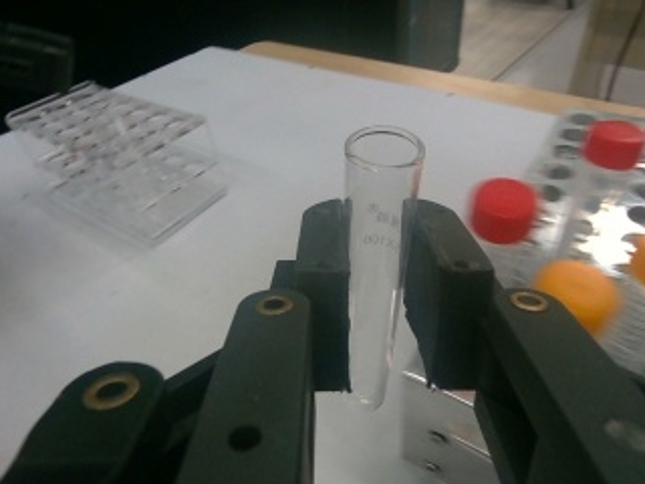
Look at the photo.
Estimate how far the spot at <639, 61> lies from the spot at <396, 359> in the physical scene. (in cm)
~146.2 cm
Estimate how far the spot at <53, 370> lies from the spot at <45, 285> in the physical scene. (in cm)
~8.2 cm
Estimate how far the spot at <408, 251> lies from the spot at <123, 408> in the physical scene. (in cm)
~5.9 cm
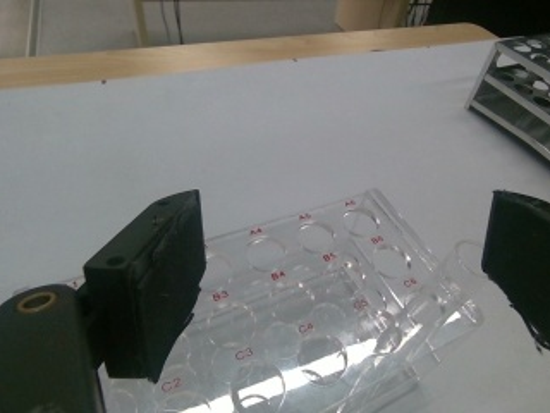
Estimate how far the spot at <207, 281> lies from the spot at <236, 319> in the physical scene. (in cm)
~2.0 cm
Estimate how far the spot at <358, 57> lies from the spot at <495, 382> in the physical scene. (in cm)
~37.1 cm
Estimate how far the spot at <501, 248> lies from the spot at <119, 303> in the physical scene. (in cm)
~8.6 cm
